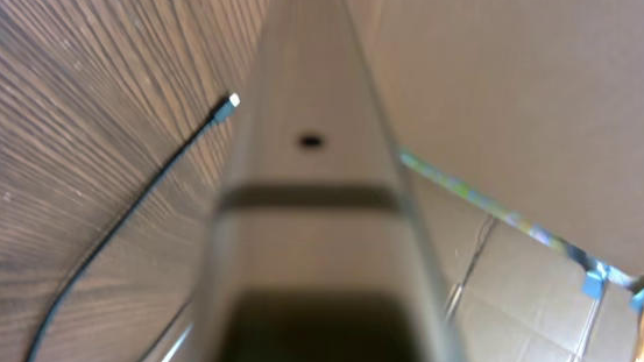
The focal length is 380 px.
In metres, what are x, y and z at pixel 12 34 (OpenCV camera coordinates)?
(-0.116, -0.055, 0.136)

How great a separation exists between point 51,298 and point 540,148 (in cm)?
79.3

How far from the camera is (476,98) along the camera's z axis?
714 millimetres

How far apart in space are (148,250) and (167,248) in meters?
0.03

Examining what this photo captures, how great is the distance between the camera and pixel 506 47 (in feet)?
1.93

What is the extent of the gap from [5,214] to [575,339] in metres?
1.13

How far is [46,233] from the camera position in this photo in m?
0.20

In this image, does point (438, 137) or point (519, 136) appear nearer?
point (519, 136)

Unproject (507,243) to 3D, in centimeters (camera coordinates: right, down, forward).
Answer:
(48.1, 16.3, 100.0)

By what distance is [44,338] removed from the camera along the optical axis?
0.25 m

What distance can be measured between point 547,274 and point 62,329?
1.05 m

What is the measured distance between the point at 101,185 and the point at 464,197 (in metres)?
0.96

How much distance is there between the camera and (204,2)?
0.23 meters

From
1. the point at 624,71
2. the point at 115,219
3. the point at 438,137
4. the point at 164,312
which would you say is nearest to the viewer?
the point at 115,219

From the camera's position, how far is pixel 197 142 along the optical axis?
30.5 centimetres

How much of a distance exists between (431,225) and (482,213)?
144 mm

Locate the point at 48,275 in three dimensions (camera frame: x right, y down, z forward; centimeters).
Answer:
(-16.7, 5.8, 22.3)

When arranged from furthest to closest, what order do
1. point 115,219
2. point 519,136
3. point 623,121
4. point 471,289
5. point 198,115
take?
point 471,289 > point 519,136 > point 623,121 > point 198,115 > point 115,219

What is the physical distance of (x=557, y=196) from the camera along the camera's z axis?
0.84 metres

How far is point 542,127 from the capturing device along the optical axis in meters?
0.69

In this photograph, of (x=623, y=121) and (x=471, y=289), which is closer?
(x=623, y=121)

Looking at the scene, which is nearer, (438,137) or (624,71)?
(624,71)

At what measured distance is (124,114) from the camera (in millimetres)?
212
